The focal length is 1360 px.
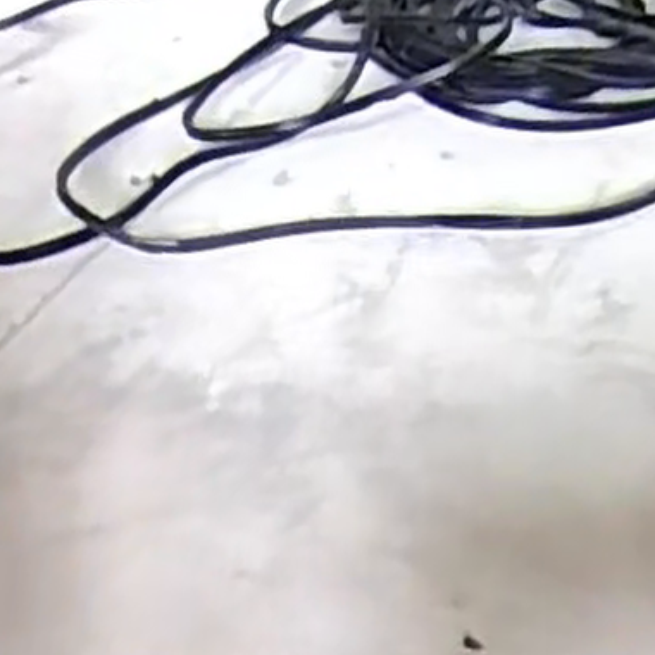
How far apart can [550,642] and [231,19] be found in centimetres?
77.7

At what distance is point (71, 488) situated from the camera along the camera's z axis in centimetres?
77.7

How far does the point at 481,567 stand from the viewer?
0.685 m

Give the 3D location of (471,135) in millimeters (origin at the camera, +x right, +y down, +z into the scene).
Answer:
(111, -149, 1045)

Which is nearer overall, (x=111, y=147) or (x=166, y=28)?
(x=111, y=147)

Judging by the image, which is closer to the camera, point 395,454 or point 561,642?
point 561,642

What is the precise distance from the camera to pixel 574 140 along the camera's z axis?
1.042 metres

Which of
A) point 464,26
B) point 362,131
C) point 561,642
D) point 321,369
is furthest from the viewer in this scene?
point 464,26

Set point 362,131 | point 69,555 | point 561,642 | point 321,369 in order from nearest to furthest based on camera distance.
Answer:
1. point 561,642
2. point 69,555
3. point 321,369
4. point 362,131

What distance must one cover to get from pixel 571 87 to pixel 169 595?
0.535 metres

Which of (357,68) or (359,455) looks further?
(357,68)

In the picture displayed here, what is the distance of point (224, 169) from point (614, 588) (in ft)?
1.633

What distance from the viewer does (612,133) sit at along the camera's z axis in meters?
1.035

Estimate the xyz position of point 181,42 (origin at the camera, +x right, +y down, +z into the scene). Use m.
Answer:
(-0.133, -0.260, 1.241)

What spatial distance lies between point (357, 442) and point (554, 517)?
0.430 feet

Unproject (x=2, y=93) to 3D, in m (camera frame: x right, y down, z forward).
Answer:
(-0.287, -0.207, 1.215)

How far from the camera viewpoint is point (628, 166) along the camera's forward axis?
3.288 ft

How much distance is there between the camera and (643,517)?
27.23 inches

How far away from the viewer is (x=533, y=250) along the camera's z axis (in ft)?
2.992

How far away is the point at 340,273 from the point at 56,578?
0.984ft

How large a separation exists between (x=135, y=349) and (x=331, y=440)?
160mm

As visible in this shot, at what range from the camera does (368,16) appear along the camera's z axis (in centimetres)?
117.5

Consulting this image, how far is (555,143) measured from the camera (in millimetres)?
1042
